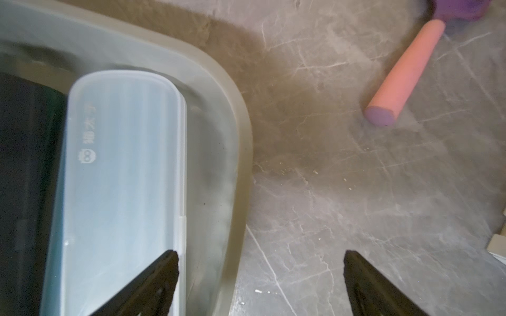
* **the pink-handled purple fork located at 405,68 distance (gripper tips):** 18.8cm
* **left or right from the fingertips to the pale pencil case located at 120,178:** left
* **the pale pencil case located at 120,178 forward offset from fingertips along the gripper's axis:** 4.1cm
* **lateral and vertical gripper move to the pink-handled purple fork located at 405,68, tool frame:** right by 12.7cm, up by 8.4cm
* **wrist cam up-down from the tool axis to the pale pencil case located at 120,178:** up by 2.1cm
